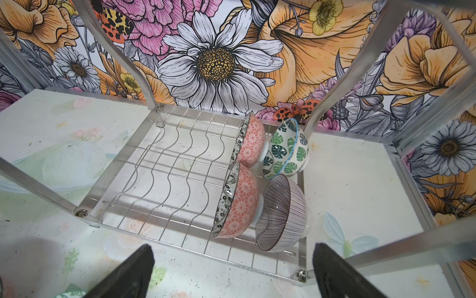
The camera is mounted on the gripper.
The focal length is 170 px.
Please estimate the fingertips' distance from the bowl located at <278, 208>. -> Roughly 0.221 m.
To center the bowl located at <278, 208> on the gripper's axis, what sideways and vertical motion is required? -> Right 0.084 m, down 0.122 m.
